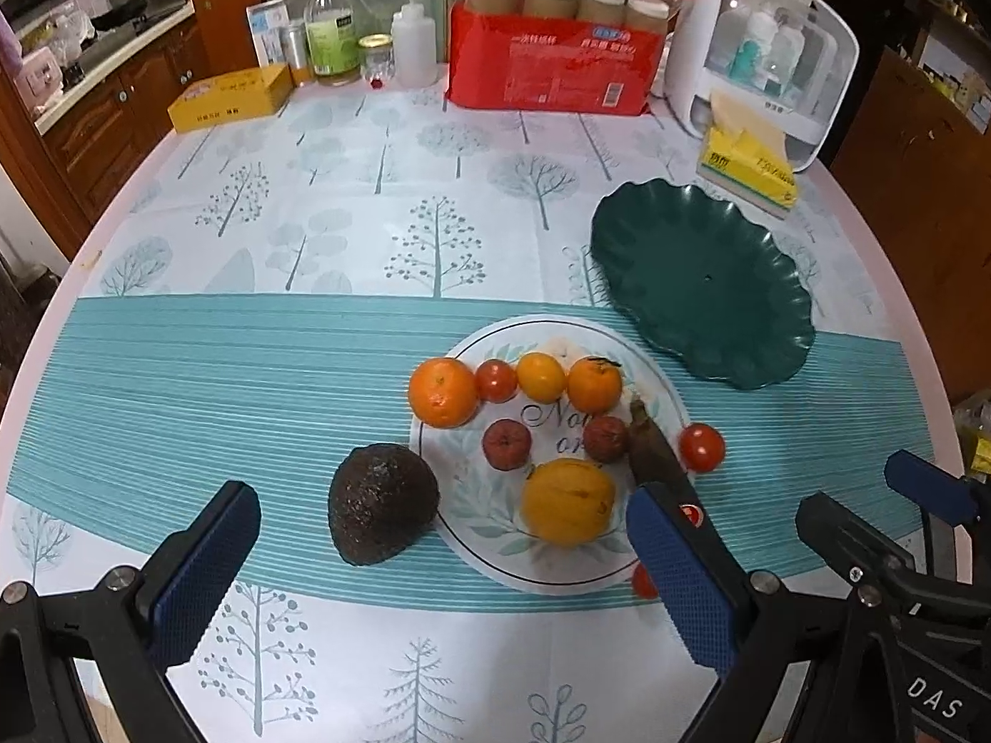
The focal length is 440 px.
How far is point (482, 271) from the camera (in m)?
0.358
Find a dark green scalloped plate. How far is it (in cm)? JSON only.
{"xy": [704, 282], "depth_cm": 34.5}
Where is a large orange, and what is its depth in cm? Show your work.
Position in the image: (442, 385)
Opposite edges: (407, 392), (477, 392)
Apparent size = 477 - 407 = 70 px
Actual size: about 4.3 cm
Distance = focal length * actual size / apparent size = 440 * 4.3 / 70 = 27.0 cm
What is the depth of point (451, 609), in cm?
23.0
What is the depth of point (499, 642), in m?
0.219
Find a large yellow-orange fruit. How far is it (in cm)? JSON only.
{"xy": [569, 497], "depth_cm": 21.5}
